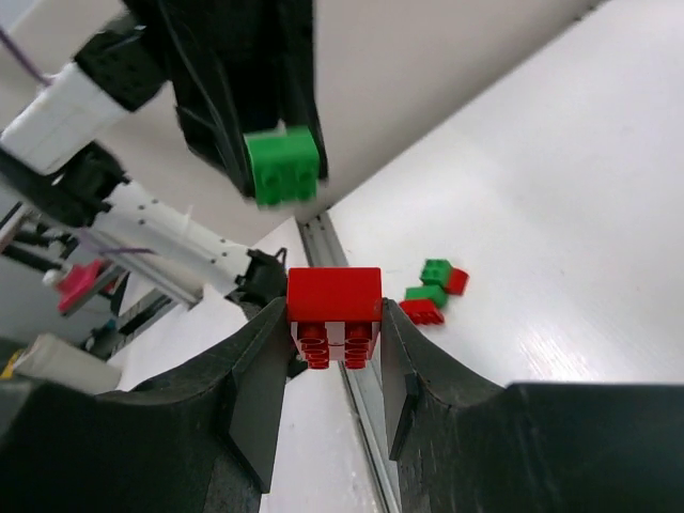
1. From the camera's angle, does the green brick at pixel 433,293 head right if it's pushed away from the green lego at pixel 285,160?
yes
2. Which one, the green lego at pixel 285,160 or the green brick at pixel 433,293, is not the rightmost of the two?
the green lego
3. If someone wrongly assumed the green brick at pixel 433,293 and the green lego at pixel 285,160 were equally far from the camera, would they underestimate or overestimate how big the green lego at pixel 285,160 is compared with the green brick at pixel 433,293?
overestimate
